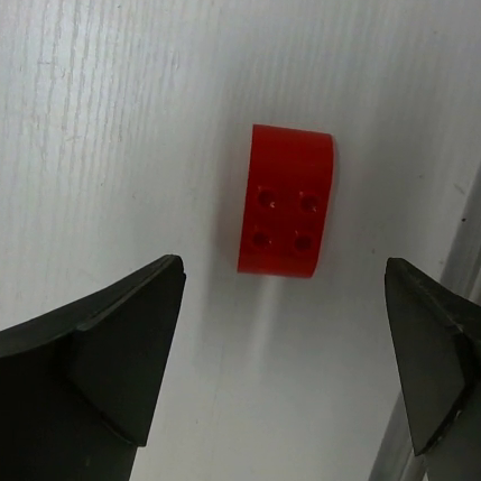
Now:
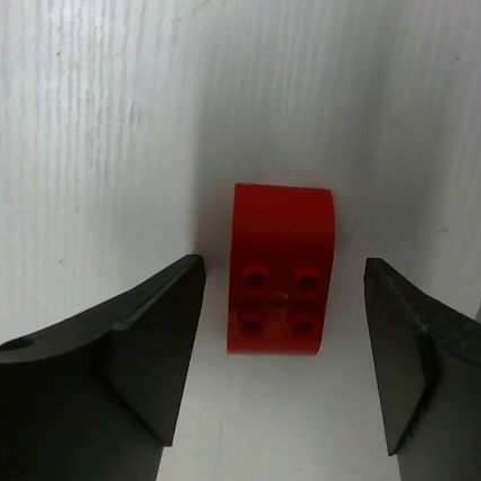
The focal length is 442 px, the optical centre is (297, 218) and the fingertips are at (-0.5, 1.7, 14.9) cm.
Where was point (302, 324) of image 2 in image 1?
[303, 238]
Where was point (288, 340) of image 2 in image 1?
[291, 251]
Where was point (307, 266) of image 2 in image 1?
[310, 191]
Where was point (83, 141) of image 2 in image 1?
[132, 79]
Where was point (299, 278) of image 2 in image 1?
[303, 199]
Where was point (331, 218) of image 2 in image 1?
[330, 157]
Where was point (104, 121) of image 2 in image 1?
[151, 64]
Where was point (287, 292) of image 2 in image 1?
[292, 211]
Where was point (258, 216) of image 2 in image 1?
[271, 151]
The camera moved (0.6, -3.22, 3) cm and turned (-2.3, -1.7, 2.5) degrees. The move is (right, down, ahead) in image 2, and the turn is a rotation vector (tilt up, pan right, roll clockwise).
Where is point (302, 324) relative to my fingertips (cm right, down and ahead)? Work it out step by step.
Match in image 1: (303, 238)
Lens distortion: small
With the camera's turn undone = (303, 238) rotated by (2.3, 1.7, -2.5) degrees = (317, 220)
Shift in y = 220 - 324 = -104 px
Pixels from centre = 220 - 218 = 2 px
Depth = (focal length * move down - pixels from centre * move ahead) / shift = (442 * (-3.22) - 2 * 3) / (-104) = (-1423.24 - 6) / (-104) = -1429.24 / (-104) = 13.7 cm
Right of the camera = (x - centre x) * depth / focal length = (302 - 297) * 13.7 / 442 = 0.2 cm
Down from the camera = (y - centre y) * depth / focal length = (324 - 218) * 13.7 / 442 = 3.3 cm
Offset = (right, down, depth) - fingertips = (0.2, 3.3, 13.7) - (-0.5, 1.7, 14.9) = (0.7, 1.6, -1.2) cm
Between the fingers? yes
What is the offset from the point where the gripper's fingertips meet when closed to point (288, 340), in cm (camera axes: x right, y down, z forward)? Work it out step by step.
Match in image 1: (291, 251)
Lens distortion: small
With the camera's turn undone = (291, 251) rotated by (2.3, 1.7, -2.5) degrees = (305, 233)
Shift in y = 233 - 340 = -107 px
Pixels from centre = 233 - 218 = 15 px
Depth = (focal length * move down - pixels from centre * move ahead) / shift = (442 * (-3.22) - 15 * 3) / (-107) = (-1423.24 - 45) / (-107) = -1468.24 / (-107) = 13.7 cm
Right of the camera = (x - centre x) * depth / focal length = (288 - 297) * 13.7 / 442 = -0.3 cm
Down from the camera = (y - centre y) * depth / focal length = (340 - 218) * 13.7 / 442 = 3.8 cm
Offset = (right, down, depth) - fingertips = (-0.3, 3.8, 13.7) - (-0.5, 1.7, 14.9) = (0.2, 2.1, -1.2) cm
Between the fingers? yes
